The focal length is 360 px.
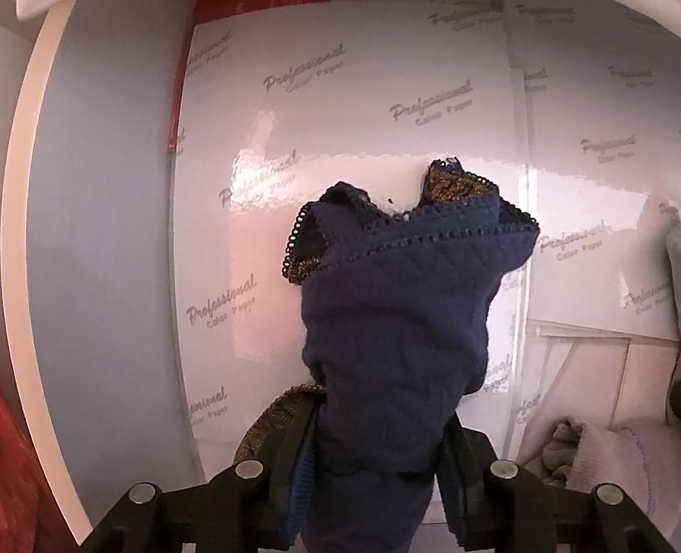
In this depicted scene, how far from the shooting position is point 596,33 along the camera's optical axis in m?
0.125

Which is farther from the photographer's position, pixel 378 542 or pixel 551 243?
pixel 551 243

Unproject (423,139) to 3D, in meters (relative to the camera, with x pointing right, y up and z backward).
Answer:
(0.034, 0.058, -0.142)

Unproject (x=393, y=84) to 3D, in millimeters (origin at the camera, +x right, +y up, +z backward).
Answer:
(21, 84, -141)

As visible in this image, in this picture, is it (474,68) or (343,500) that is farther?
(474,68)

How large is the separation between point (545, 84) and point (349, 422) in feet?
0.538

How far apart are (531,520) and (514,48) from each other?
7.15 inches

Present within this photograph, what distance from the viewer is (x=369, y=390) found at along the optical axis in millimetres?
82

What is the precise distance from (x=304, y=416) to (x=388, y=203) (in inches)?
3.55

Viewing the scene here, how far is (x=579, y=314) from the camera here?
0.140 metres

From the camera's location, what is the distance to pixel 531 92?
5.27 inches

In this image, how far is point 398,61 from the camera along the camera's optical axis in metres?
0.140

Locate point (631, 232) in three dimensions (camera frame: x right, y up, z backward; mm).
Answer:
(138, 24, -133)

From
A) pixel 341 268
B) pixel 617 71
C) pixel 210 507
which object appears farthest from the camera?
pixel 617 71

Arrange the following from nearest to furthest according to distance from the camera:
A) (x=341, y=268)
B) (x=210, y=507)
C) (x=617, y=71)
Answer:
(x=210, y=507)
(x=341, y=268)
(x=617, y=71)

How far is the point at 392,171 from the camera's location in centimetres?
14.5

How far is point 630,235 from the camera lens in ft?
0.438

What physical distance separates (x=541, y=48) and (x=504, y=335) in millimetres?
142

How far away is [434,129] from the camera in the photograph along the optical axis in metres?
0.141

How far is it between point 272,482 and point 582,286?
0.486 ft

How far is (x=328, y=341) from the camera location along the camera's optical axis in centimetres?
8.7

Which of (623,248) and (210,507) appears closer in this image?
(210,507)
